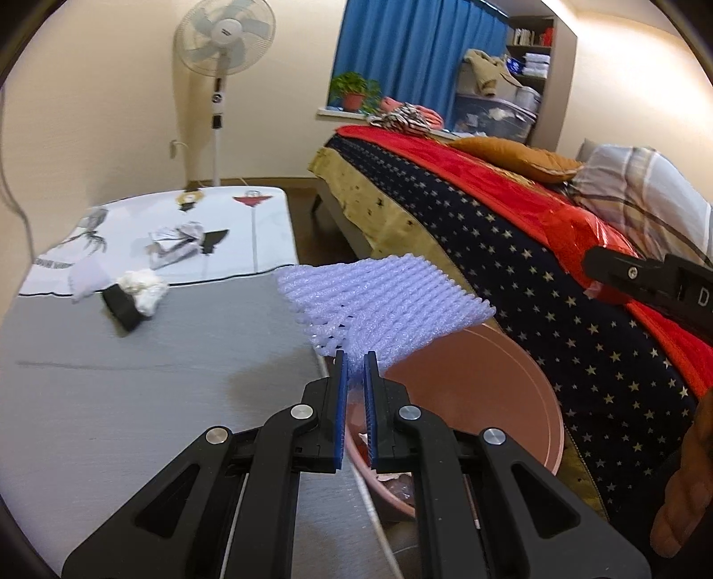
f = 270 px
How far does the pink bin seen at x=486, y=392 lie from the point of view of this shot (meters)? 0.325
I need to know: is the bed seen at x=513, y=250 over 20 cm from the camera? yes
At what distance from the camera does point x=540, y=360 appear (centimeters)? 27.1
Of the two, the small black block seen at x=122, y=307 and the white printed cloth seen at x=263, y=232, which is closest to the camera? small black block
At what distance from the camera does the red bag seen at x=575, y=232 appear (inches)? 4.7
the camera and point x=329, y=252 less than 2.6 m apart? yes
